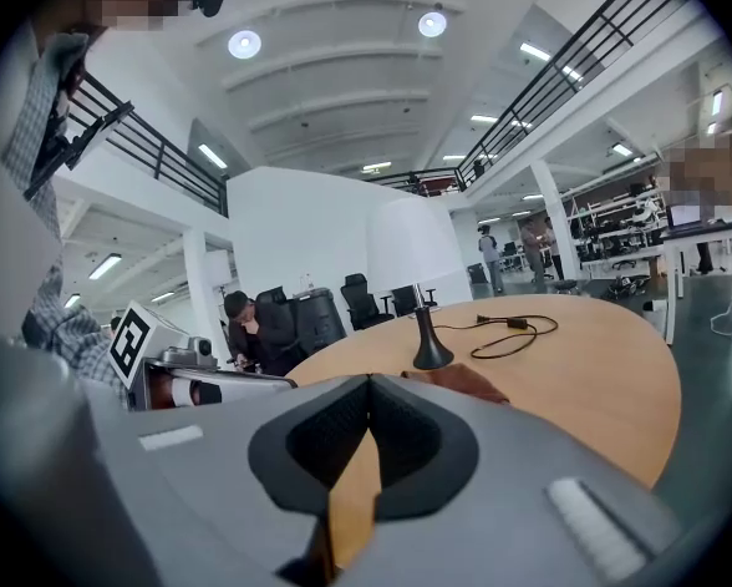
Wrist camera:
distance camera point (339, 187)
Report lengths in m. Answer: 2.84 meters.
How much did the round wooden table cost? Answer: The photo can't show what the table cost, so I can't tell.
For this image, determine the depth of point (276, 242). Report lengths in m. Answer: 2.80 meters.
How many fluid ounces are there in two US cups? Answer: 16 fluid ounces
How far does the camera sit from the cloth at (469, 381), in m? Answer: 0.26 meters.
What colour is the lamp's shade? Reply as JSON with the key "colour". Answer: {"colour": "white"}
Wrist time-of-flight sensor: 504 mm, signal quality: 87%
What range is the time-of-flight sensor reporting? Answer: 504 mm
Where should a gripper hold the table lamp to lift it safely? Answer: By its stem, gently, not the shade
